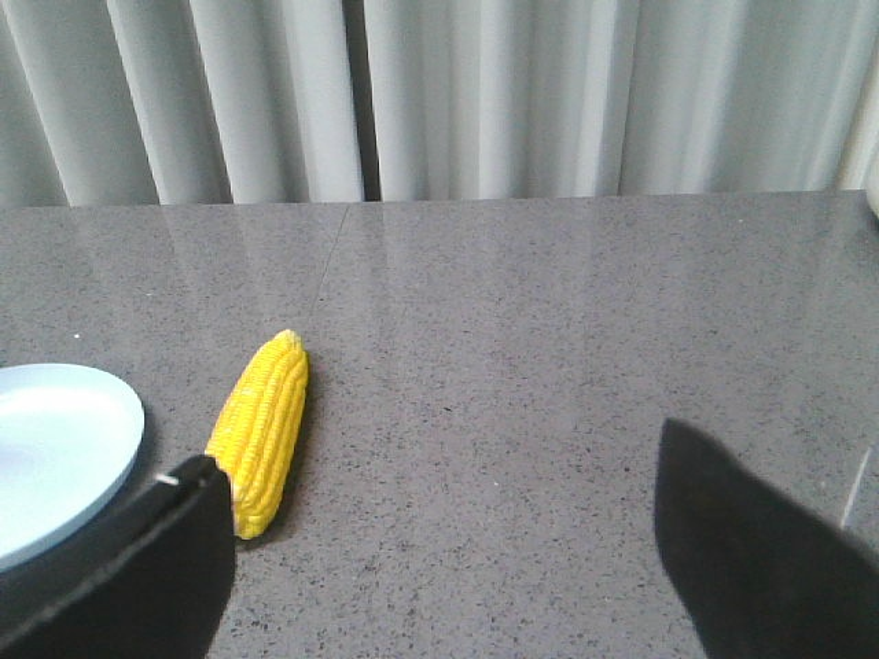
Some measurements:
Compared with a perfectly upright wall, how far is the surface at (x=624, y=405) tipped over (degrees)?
90

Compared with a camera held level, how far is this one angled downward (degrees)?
34

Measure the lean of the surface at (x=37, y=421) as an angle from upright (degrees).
86

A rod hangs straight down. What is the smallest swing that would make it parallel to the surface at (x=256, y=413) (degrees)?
73

